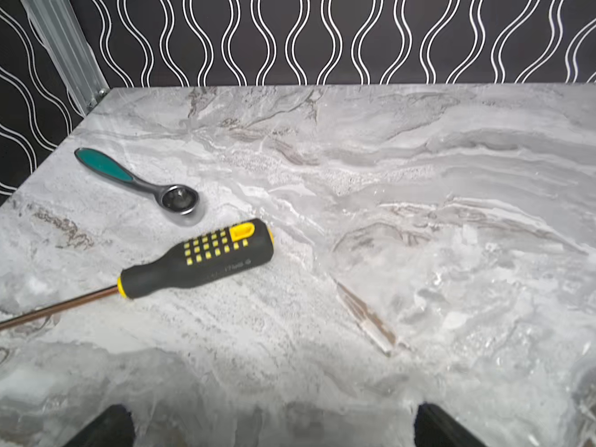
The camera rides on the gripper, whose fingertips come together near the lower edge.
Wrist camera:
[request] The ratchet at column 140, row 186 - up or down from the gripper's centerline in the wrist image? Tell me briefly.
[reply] Up, in the camera frame.
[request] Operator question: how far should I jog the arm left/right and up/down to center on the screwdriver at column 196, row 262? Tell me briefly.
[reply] Adjust 1.9in to the left and 0.1in up.
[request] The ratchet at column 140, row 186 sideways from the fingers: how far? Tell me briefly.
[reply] Roughly 4.4in to the left.
